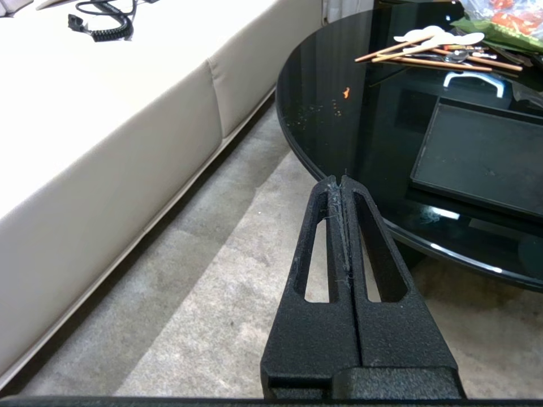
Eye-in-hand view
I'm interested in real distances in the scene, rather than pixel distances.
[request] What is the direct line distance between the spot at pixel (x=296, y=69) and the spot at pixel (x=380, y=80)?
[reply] Close to 18.2 cm.
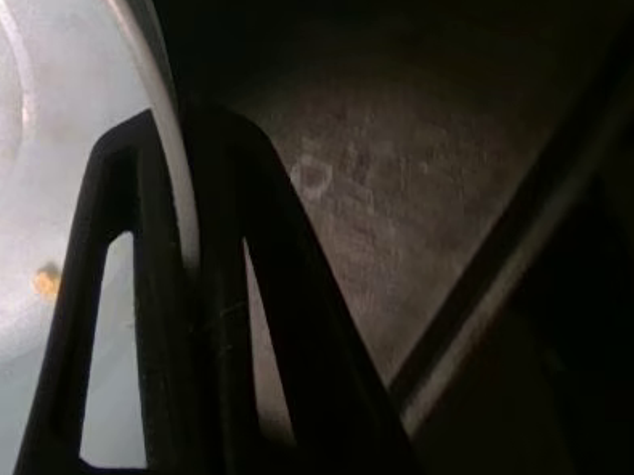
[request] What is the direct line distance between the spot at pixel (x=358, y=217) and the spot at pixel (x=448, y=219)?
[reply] Close to 1.7 cm.
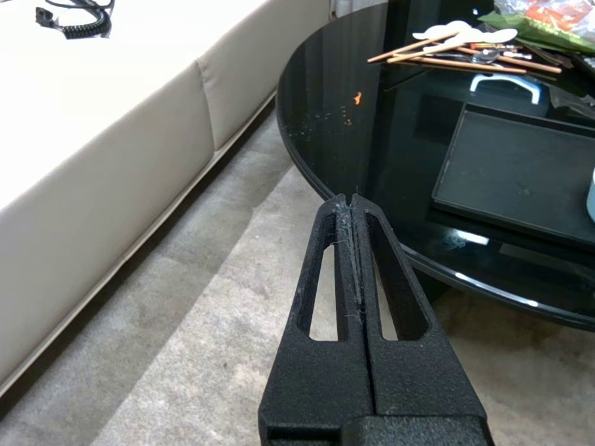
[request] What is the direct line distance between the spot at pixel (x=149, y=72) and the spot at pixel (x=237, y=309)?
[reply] Close to 54.4 cm.
